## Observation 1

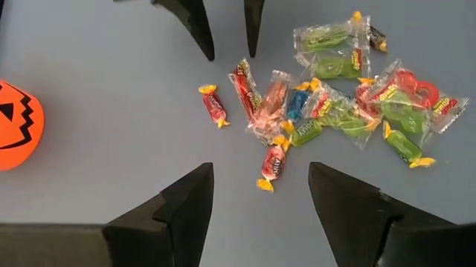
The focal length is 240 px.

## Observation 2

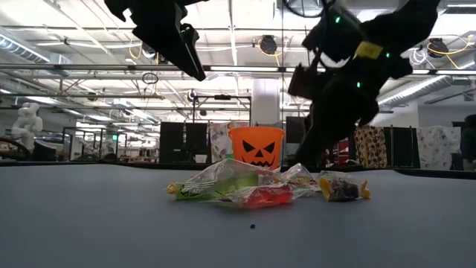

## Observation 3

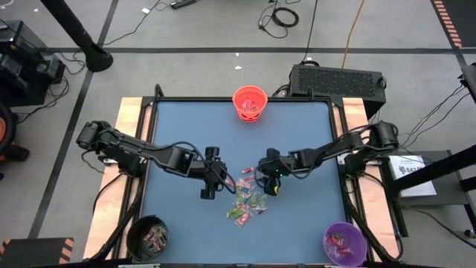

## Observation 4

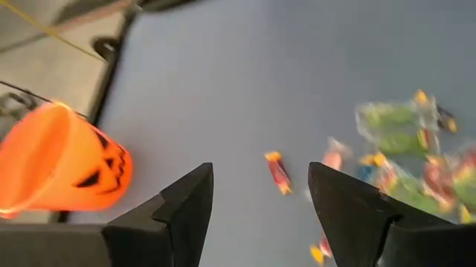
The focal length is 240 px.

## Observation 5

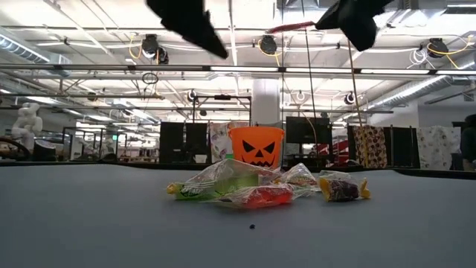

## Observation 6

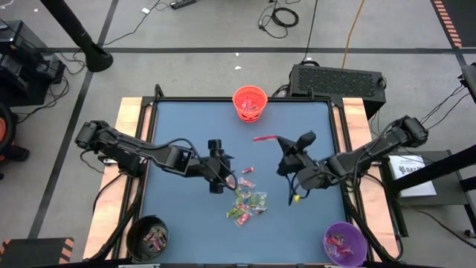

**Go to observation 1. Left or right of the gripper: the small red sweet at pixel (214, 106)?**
left

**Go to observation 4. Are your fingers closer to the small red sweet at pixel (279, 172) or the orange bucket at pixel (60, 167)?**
small red sweet

